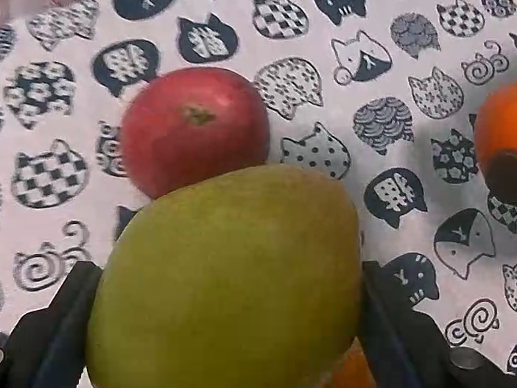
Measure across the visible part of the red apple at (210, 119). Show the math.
Actual size ≈ 6.6 cm
Edge pixels: (121, 148), (264, 103)
Apparent size = sqrt((264 - 121)^2 + (148 - 103)^2) = 150 px
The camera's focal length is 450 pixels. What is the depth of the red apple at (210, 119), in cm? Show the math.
Depth = focal length * actual size / apparent size = 450 * 6.6 / 150 = 19.8 cm
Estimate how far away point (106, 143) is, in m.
0.23
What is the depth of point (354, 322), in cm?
9.6
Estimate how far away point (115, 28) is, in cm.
25.3
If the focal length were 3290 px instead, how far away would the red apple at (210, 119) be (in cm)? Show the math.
Depth = focal length * actual size / apparent size = 3290 * 6.6 / 150 = 144.8 cm
